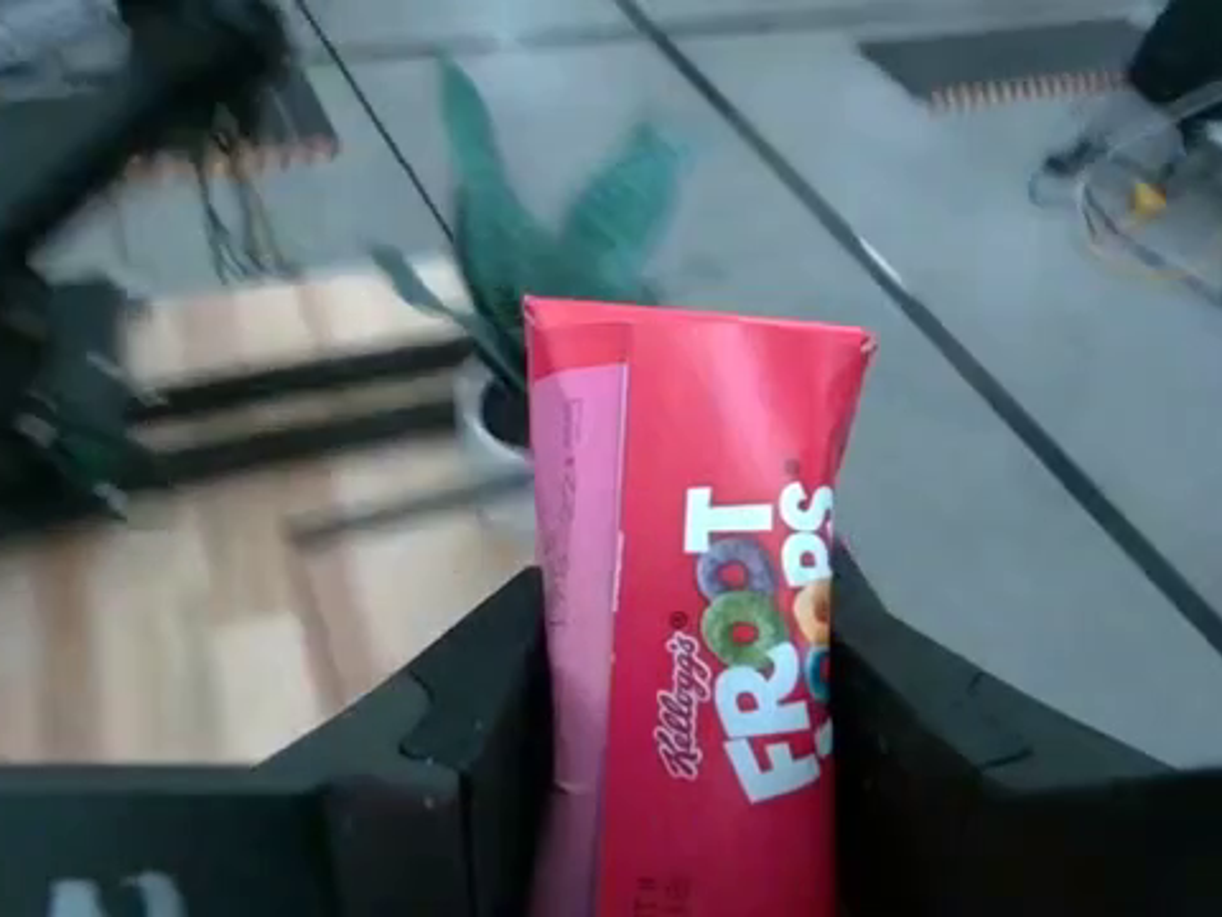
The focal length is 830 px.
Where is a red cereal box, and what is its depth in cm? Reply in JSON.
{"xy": [691, 403], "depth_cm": 8.2}
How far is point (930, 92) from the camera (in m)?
3.069
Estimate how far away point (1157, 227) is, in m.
2.638
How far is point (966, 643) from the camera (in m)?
1.552
